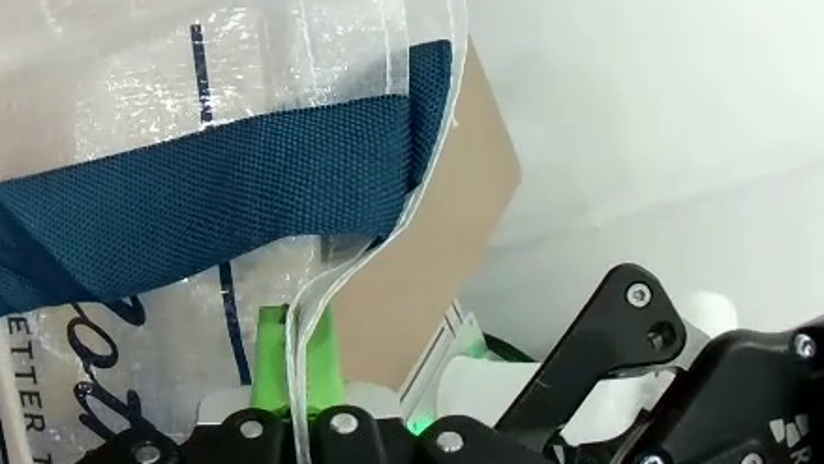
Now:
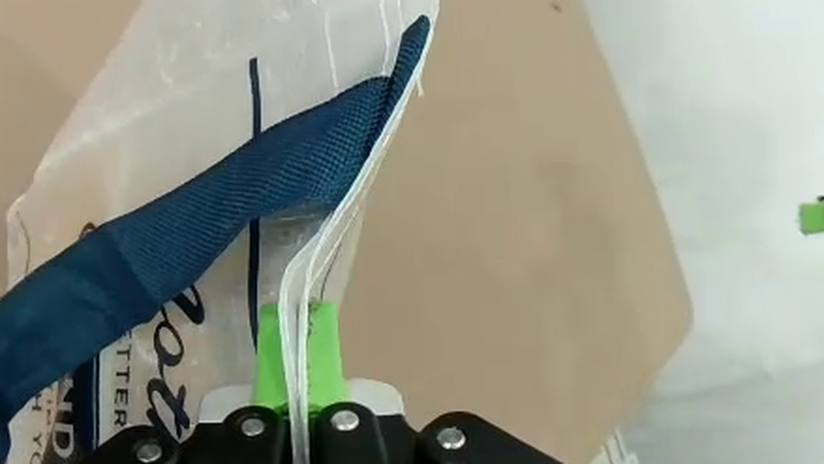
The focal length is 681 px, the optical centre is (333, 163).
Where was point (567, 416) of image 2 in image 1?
[415, 288]
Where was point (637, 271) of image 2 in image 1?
[467, 127]
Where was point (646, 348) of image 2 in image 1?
[484, 206]
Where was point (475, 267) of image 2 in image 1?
hidden
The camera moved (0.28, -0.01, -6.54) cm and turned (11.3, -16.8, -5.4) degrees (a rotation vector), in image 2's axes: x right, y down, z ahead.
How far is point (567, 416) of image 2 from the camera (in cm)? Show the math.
In image 1: (415, 288)
Lens distortion: too large to triangulate
Depth by eye ≈ 59.2 cm
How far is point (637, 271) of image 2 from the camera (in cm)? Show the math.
In image 1: (467, 127)
Lens distortion: too large to triangulate
Depth by eye ≈ 73.6 cm
